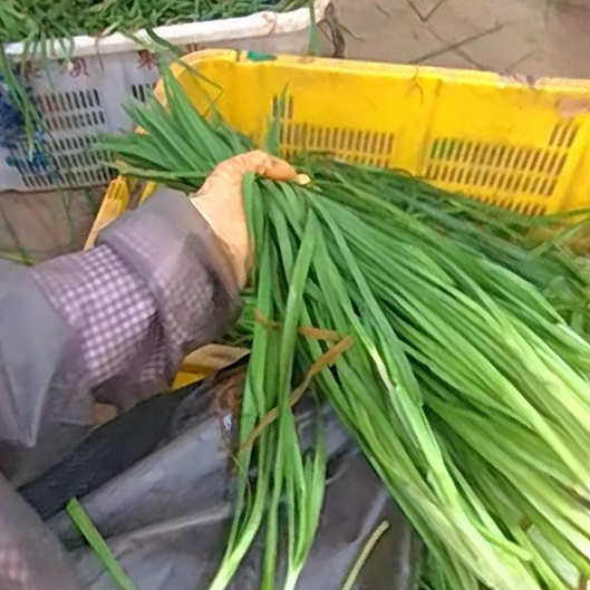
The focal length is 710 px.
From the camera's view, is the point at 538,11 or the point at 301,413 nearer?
the point at 301,413

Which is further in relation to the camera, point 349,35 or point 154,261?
point 349,35

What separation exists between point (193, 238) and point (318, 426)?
14.2 cm

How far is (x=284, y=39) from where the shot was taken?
99.9 centimetres

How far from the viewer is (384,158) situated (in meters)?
1.055

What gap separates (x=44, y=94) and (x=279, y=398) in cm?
77.2

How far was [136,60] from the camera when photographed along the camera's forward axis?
3.262 feet

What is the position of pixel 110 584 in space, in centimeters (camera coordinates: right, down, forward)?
(-11.0, 16.7, 44.4)

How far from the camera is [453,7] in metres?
1.584

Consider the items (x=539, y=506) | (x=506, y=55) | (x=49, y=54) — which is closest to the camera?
(x=539, y=506)

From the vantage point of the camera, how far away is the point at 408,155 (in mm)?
1048

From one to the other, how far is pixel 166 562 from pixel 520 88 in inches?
28.72

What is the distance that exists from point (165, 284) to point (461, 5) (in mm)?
1392

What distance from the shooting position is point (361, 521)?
492 mm

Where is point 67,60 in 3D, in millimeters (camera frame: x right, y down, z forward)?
(-325, -334, 950)

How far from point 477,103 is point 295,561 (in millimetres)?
690

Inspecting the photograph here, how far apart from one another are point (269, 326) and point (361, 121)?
60.9 cm

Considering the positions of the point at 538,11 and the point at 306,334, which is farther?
the point at 538,11

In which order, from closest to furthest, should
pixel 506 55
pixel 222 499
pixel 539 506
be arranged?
pixel 539 506, pixel 222 499, pixel 506 55

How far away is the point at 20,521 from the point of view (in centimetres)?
30.4

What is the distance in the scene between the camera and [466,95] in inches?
36.90

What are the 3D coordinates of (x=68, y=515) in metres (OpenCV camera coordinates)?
(-0.139, 0.132, 0.449)

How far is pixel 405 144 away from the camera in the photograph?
1029 mm
